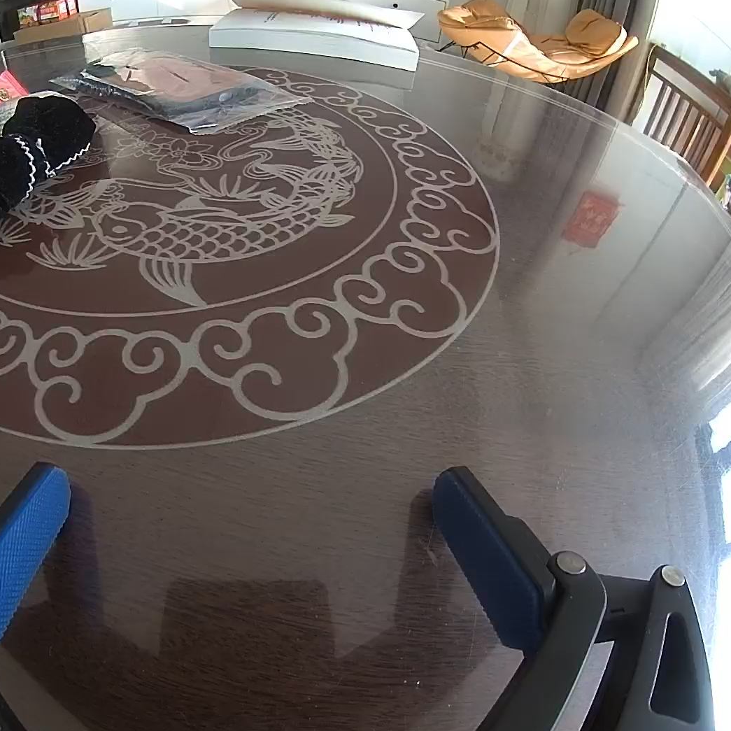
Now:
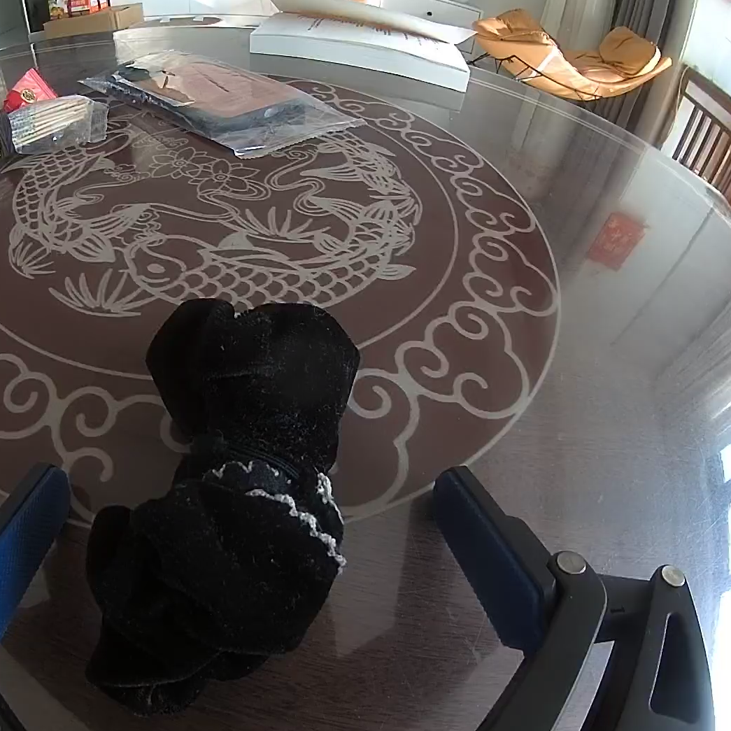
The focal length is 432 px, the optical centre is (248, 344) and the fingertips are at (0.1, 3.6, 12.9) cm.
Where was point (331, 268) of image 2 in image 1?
[275, 220]
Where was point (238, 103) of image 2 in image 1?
[194, 89]
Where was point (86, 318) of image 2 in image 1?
[58, 273]
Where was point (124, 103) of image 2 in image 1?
[92, 98]
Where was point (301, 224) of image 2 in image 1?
[249, 186]
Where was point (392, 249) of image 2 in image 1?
[332, 202]
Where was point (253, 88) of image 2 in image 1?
[210, 76]
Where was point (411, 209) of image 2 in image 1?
[353, 169]
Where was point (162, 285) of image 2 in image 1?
[125, 242]
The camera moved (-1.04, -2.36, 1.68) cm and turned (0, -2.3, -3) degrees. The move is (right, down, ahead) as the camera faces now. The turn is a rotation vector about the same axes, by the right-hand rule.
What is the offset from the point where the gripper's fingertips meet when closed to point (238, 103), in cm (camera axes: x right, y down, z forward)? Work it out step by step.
In image 1: (194, 89)
Lens distortion: too large to triangulate
Depth by eye: about 23.4 cm
Right of the camera: about -0.6 cm
Down from the camera: about -14.7 cm
Offset = (right, down, depth) - fingertips = (-0.6, -14.7, 23.4) - (0.1, 3.6, 12.9) = (-0.7, -18.3, 10.5) cm
Between the fingers? no
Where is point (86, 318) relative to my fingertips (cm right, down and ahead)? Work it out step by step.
In image 1: (58, 273)
Lens distortion: too large to triangulate
Depth by eye: about 15.0 cm
Right of the camera: about -5.9 cm
Down from the camera: about -0.9 cm
Offset = (right, down, depth) - fingertips = (-5.9, -0.9, 15.0) - (0.1, 3.6, 12.9) = (-6.0, -4.5, 2.1) cm
Between the fingers? no
